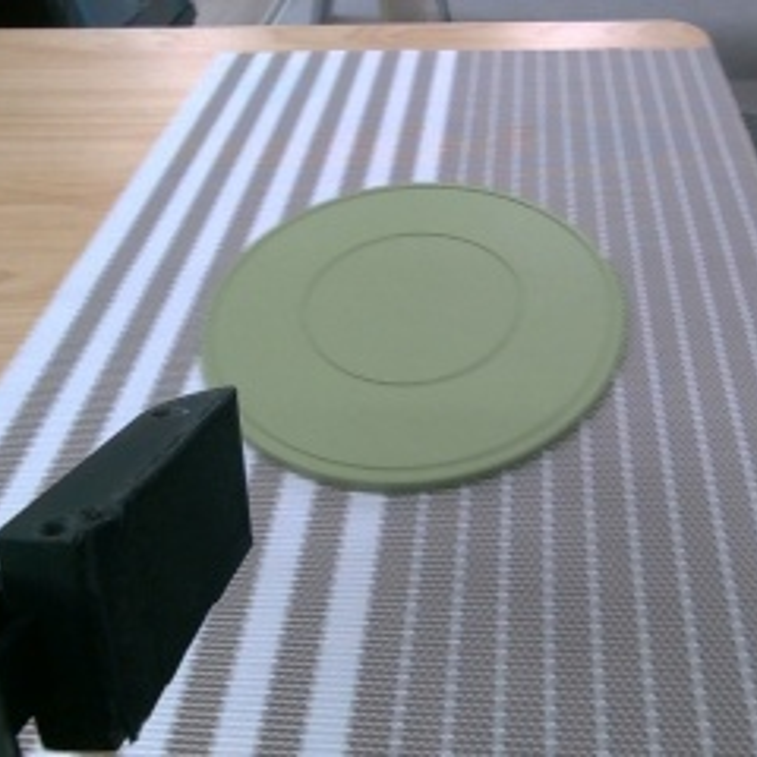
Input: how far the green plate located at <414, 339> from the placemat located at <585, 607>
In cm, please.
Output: 11.3
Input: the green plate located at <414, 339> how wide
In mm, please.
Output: 155
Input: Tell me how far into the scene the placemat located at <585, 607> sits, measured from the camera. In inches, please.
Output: 7.5
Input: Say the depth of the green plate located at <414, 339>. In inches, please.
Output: 10.0
